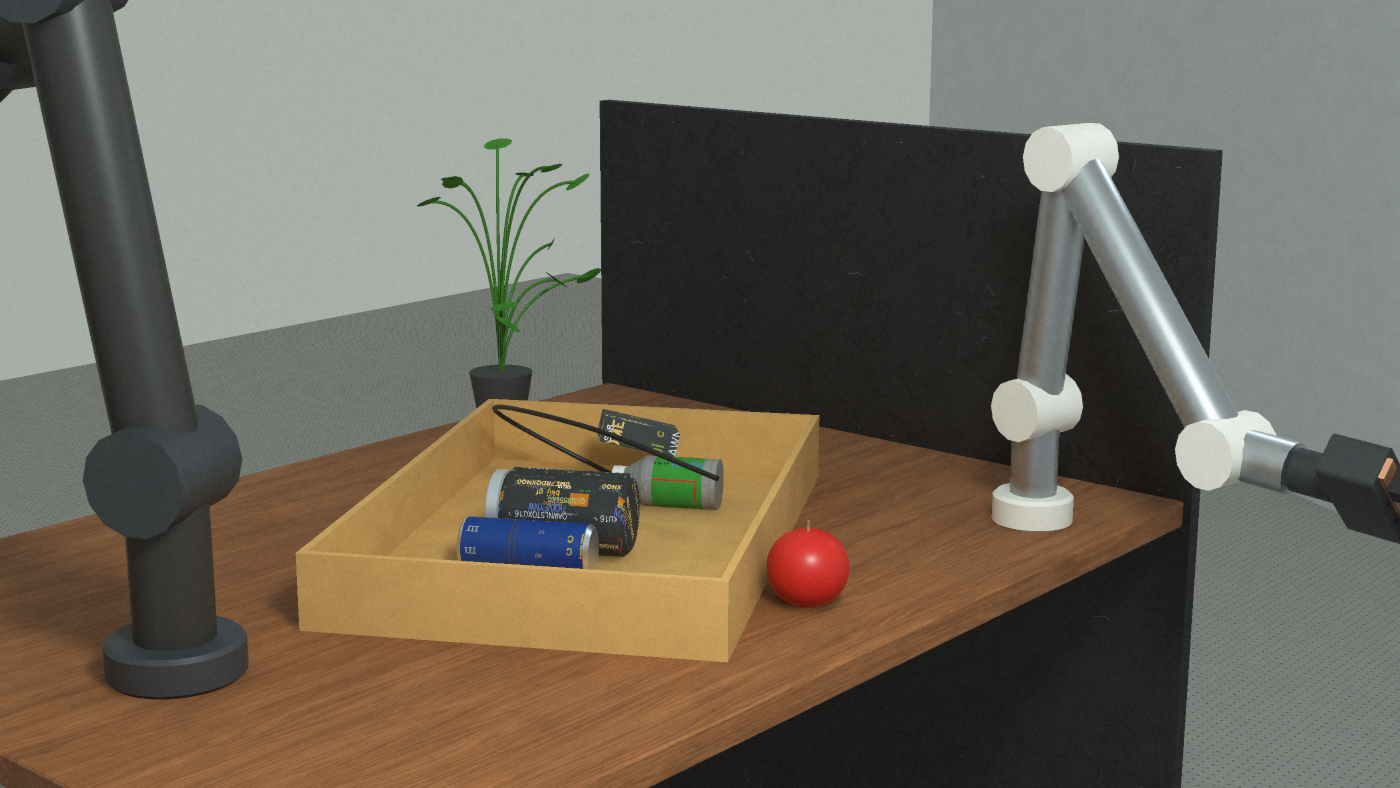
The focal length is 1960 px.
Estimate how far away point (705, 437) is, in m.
2.304
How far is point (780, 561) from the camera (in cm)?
183.7
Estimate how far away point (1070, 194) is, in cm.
197.8
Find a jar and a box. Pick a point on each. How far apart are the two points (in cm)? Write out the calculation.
Jar: pixel (570, 501), depth ≈ 196.5 cm
Box: pixel (639, 431), depth ≈ 216.6 cm
Difference in the image plane ≈ 9.2 cm
Depth difference = 216.6 − 196.5 = 20.1 cm
Total distance = √(difference in the image plane² + depth difference²) = √(9.2² + 20.1²) = 22.1 cm
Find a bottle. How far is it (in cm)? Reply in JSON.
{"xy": [676, 482], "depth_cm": 213.5}
